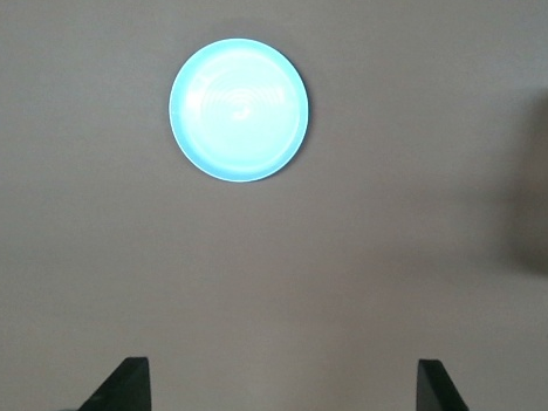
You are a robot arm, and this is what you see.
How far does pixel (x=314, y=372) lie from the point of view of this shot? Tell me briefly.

About 66.6 cm from the camera.

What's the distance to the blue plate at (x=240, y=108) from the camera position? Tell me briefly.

Looks like 61.1 cm.

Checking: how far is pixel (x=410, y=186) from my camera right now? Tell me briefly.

Estimated at 60.4 cm.

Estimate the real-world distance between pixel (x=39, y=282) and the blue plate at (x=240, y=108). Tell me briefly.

That's roughly 39.9 cm.

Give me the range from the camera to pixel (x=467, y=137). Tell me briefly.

Roughly 58.4 cm from the viewpoint.

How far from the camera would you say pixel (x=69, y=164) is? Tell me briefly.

66.1 cm, roughly.

